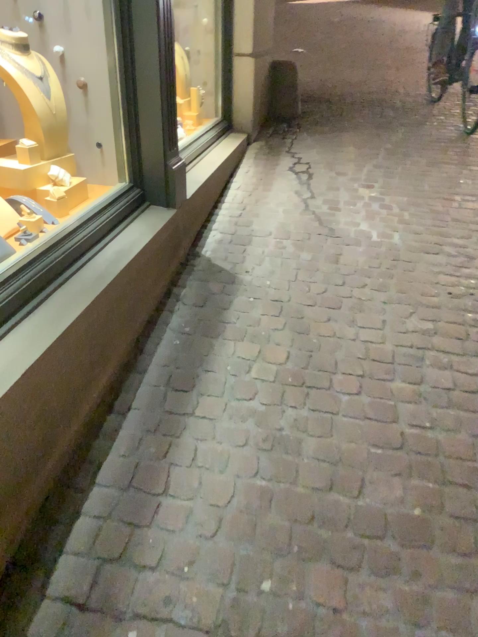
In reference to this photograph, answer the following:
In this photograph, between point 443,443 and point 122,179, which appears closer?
point 443,443

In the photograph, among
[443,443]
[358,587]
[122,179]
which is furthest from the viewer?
[122,179]

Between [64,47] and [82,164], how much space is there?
482 mm

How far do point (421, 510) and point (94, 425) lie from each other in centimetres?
100

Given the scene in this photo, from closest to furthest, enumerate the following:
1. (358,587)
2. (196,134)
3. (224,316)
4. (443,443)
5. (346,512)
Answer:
(358,587)
(346,512)
(443,443)
(224,316)
(196,134)

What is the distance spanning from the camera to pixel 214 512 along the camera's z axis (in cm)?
142

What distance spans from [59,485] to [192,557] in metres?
0.44

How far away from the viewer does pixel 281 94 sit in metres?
4.67

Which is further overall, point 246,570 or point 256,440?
point 256,440

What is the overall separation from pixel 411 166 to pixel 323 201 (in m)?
0.98

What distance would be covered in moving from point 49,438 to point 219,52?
11.0 feet

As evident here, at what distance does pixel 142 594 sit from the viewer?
4.08ft

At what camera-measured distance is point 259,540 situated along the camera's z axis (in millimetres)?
1353

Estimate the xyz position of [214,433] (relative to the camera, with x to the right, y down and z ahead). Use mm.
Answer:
(-75, 381, 1658)

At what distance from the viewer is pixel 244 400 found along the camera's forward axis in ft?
5.83

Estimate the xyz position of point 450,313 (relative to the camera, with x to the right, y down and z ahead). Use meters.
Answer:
(0.89, 0.01, 2.21)

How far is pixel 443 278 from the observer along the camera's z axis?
245 centimetres

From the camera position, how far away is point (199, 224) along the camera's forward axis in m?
2.81

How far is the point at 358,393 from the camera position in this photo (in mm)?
1808

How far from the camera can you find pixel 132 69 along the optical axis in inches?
85.1

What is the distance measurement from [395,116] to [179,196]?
332 centimetres

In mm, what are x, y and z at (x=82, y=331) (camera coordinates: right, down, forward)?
(-466, 58, 1581)
